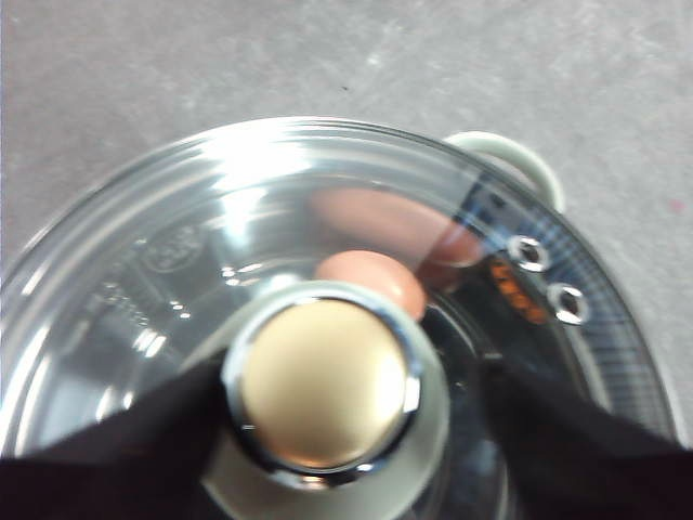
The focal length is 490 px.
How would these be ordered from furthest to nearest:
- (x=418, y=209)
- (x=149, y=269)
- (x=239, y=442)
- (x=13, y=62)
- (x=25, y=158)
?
(x=13, y=62), (x=25, y=158), (x=418, y=209), (x=149, y=269), (x=239, y=442)

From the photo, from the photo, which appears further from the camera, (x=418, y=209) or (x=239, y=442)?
(x=418, y=209)

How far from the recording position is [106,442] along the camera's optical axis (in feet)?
0.27

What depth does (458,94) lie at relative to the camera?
0.41 meters

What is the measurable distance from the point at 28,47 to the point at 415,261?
383 mm

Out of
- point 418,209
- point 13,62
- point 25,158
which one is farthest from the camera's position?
point 13,62

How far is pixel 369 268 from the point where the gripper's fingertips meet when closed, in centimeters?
10.5

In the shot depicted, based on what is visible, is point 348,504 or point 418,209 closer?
point 348,504

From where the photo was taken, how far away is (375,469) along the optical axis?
11.0 cm

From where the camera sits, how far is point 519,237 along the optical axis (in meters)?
0.21

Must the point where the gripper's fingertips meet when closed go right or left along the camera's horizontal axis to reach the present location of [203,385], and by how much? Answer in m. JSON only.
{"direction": "left", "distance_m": 0.034}

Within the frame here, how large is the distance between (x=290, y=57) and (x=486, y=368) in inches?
14.32

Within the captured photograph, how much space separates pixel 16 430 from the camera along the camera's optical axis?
171 millimetres

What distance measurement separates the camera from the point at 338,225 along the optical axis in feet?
0.77

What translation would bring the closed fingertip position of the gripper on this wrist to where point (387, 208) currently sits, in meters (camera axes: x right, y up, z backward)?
(0.015, 0.051, -0.098)

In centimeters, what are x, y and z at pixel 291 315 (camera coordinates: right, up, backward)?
(-1.5, -1.4, -12.1)

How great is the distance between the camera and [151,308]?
0.708 feet

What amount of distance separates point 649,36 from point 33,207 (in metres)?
0.54

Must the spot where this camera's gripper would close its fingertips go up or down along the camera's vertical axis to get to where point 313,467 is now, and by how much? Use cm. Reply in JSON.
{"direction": "down", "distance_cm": 1.8}

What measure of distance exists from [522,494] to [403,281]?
0.442ft

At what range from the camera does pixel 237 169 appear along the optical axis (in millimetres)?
210

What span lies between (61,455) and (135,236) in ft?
0.44

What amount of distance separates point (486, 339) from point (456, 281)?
0.03 metres

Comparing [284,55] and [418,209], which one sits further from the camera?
[284,55]

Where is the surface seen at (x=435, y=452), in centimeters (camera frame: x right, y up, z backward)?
(2.2, -5.3, -13.5)

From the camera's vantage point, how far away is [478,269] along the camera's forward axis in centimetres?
22.5

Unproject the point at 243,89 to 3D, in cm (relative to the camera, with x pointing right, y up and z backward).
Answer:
(-9.0, 13.9, -39.9)
